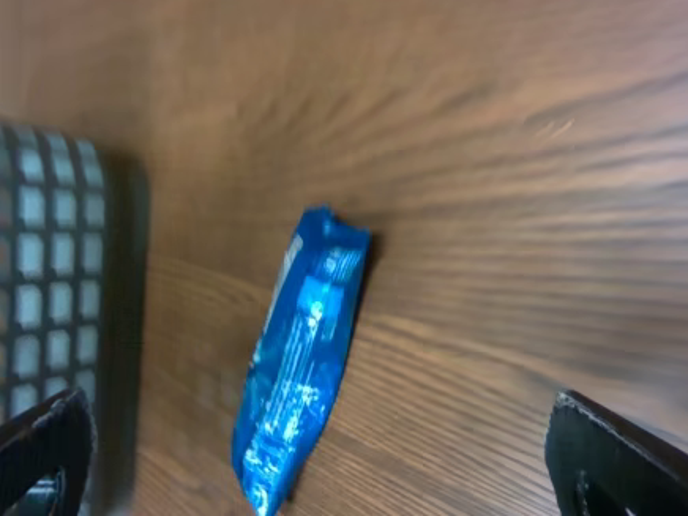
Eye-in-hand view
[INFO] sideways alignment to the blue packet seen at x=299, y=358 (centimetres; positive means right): -1.1
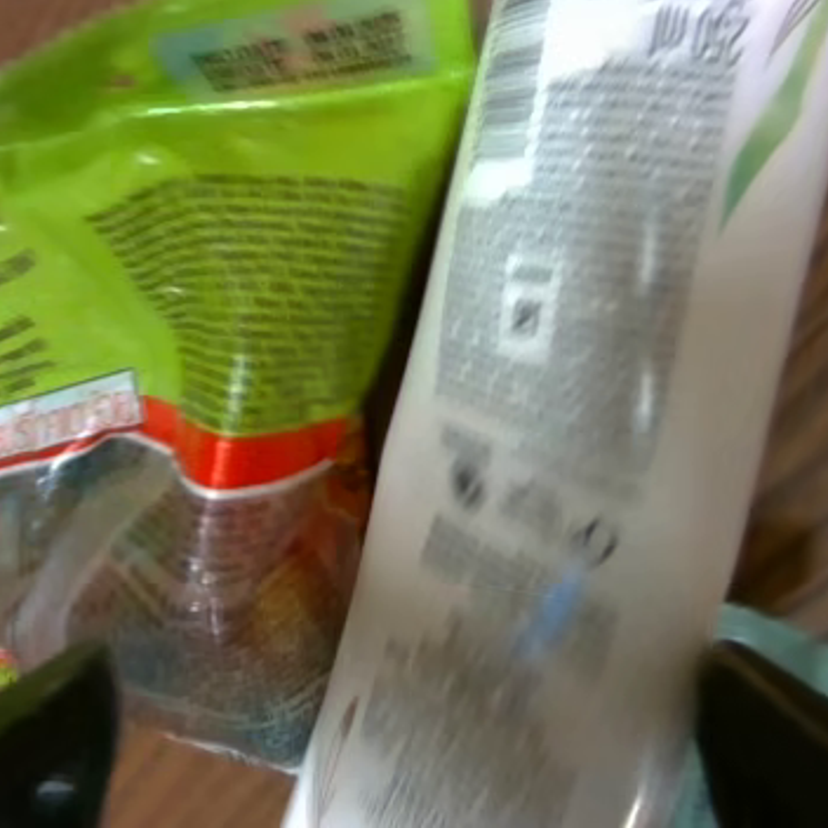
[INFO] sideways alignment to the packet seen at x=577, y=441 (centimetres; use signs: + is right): 2.2
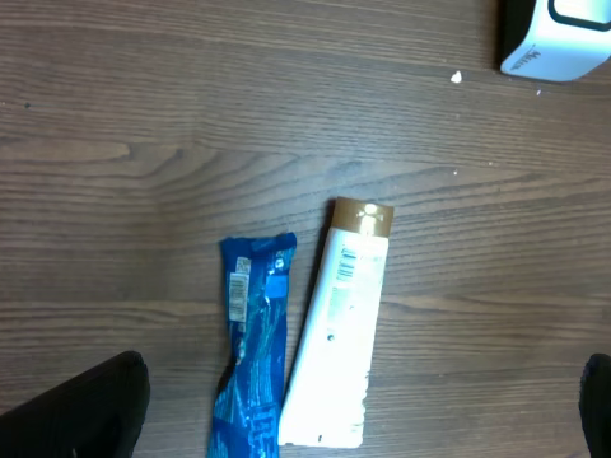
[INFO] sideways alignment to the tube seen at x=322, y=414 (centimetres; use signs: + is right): -3.1
